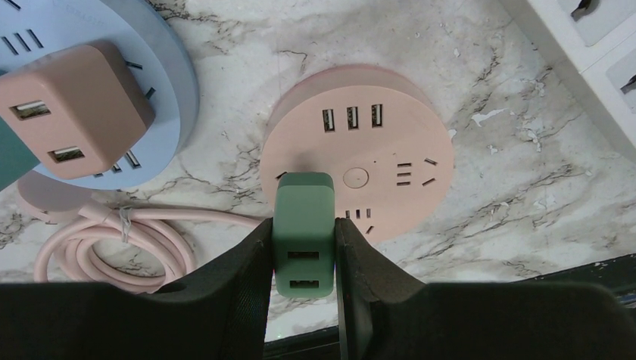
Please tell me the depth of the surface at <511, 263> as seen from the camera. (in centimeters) Its depth is about 27.2 centimeters.
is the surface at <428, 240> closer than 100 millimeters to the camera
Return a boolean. False
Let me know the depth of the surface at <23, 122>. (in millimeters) About 113 millimeters.
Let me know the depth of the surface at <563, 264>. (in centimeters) The depth is 27.2 centimeters.
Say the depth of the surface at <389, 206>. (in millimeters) The depth is 196 millimeters.
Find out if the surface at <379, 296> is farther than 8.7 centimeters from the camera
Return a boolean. False
